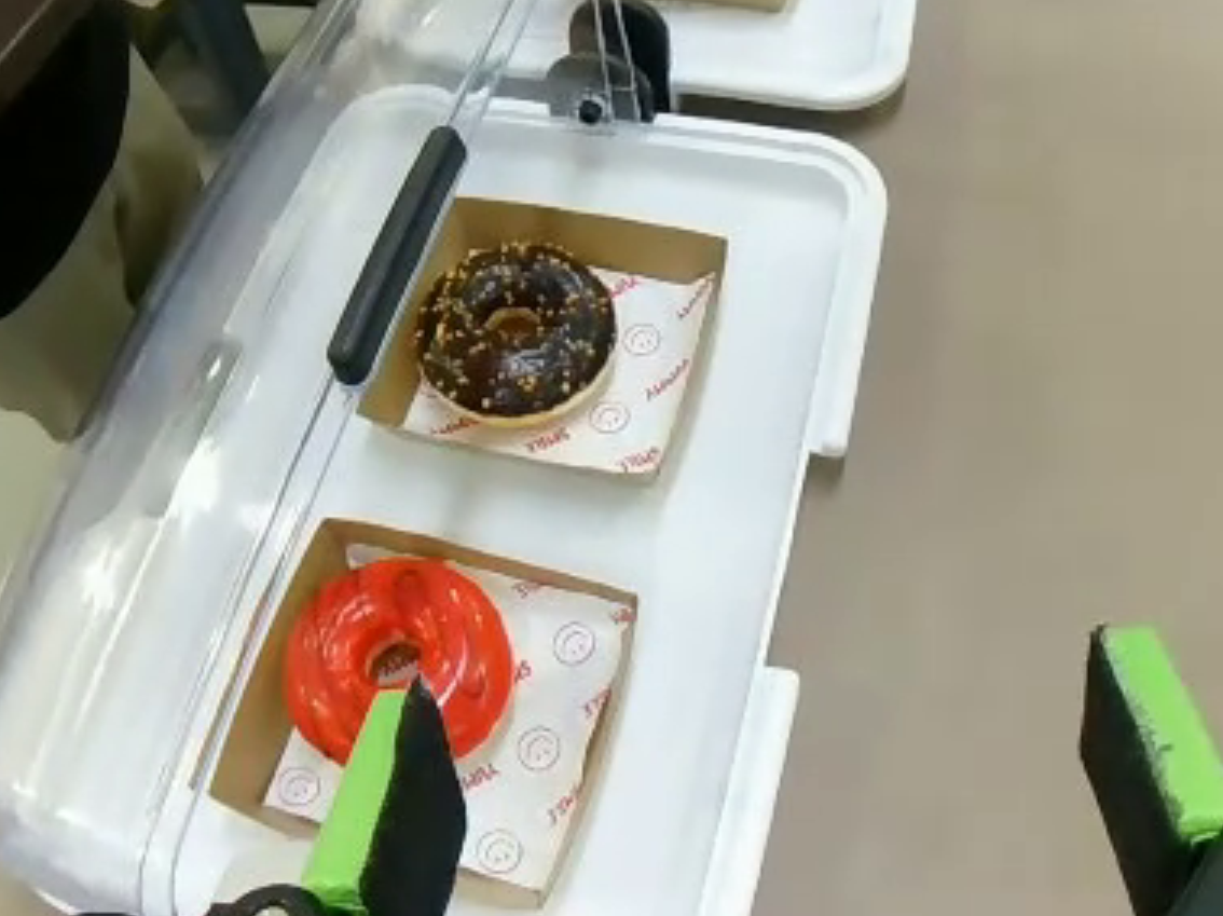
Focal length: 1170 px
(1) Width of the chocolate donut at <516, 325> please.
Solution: Approximately 9.1 centimeters
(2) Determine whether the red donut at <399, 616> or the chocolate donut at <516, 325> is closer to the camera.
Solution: The red donut
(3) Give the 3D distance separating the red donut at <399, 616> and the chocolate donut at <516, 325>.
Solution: Approximately 15.0 centimeters
